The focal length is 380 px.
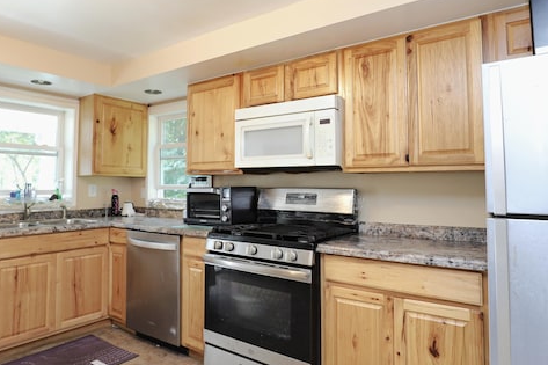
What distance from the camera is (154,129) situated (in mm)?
4014

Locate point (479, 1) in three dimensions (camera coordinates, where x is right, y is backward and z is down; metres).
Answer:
(0.97, -1.83, -0.86)

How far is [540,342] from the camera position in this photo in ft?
4.59

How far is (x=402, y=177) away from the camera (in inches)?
96.7

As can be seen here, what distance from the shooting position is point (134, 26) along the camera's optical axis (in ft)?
8.03

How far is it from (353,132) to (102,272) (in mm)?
2326

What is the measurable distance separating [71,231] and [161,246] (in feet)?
2.59

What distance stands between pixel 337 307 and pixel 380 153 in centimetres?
88

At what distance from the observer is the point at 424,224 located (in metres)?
2.37

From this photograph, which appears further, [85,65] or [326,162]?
[85,65]

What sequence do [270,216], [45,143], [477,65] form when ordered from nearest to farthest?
1. [477,65]
2. [270,216]
3. [45,143]

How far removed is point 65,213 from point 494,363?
3.42m

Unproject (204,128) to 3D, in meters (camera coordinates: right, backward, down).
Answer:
(-0.56, -3.04, -0.44)

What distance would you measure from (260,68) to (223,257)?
135cm

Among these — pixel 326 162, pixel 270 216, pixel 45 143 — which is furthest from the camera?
pixel 45 143

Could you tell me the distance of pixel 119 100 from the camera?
3717 mm

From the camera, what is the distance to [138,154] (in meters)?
3.90

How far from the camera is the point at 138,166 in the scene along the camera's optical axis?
12.8 ft

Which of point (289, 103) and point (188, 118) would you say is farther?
point (188, 118)

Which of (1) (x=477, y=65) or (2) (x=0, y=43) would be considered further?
(2) (x=0, y=43)

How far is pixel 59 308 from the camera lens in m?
2.87

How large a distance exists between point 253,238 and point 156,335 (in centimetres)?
121

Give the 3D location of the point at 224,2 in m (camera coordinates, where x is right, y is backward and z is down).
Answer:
(-0.29, -2.16, -1.05)
